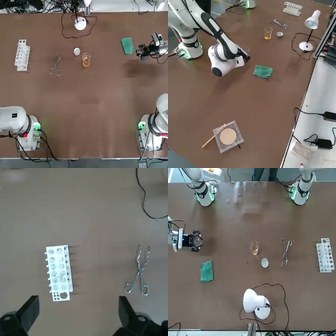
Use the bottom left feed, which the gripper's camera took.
Measured sideways from the fingers, the position of the rack near x=59, y=273 is eleven centimetres to the left.
